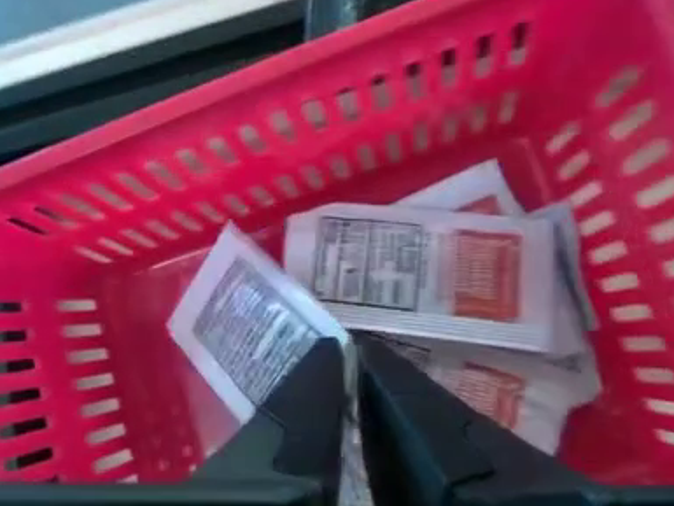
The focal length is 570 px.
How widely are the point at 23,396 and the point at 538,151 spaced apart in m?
0.139

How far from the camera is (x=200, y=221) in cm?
14.9

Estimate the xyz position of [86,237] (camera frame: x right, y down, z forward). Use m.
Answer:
(-0.063, -0.004, 0.139)

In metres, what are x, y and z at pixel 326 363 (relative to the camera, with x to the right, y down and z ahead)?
(-0.002, 0.018, 0.093)

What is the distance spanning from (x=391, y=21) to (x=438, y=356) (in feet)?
0.251

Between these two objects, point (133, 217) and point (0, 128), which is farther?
point (0, 128)

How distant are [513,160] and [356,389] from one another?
80mm

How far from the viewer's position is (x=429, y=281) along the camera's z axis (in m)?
0.136

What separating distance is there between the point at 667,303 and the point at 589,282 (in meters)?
0.024

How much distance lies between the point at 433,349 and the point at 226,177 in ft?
0.210

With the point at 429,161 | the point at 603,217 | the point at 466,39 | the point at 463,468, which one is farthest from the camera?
the point at 429,161

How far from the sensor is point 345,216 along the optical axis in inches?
5.56

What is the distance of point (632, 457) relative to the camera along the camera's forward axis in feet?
0.442

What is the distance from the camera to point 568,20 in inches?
4.27

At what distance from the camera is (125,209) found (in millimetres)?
131

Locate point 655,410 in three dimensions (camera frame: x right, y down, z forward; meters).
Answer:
(0.072, 0.036, 0.131)

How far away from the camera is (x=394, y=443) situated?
79 mm

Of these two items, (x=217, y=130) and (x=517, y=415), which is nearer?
(x=217, y=130)

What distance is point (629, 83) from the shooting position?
105 mm

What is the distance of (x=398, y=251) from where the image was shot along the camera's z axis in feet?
0.453

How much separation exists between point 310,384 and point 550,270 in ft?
0.249

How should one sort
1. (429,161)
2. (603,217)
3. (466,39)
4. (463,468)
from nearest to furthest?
1. (463,468)
2. (466,39)
3. (603,217)
4. (429,161)

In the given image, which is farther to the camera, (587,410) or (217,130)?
(587,410)
